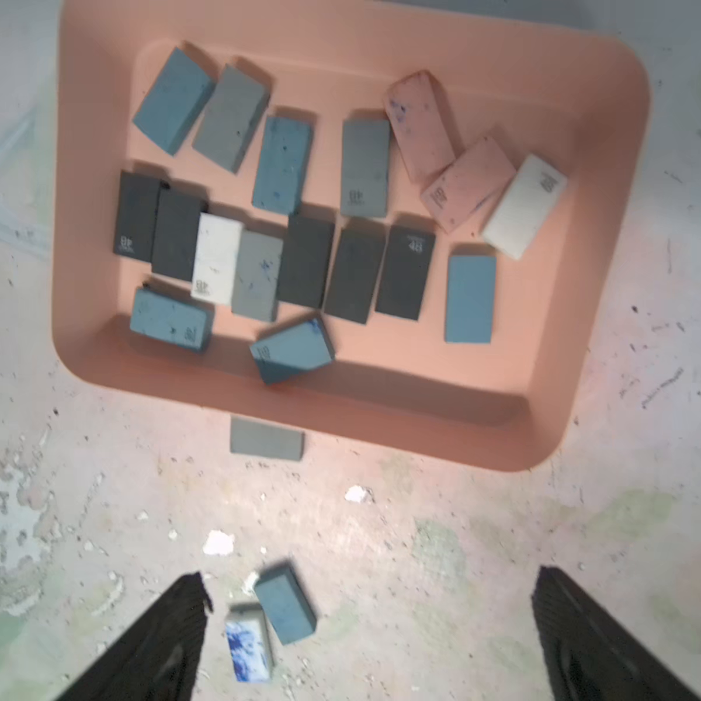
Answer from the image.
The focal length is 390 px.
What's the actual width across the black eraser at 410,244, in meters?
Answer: 0.025 m
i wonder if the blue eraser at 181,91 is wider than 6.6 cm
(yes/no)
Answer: No
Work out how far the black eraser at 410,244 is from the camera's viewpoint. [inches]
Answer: 8.4 in
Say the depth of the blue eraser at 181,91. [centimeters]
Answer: 21.6 cm
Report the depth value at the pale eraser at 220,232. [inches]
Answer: 8.8 in
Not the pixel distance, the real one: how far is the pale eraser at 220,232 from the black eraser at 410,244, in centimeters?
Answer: 10.8 cm
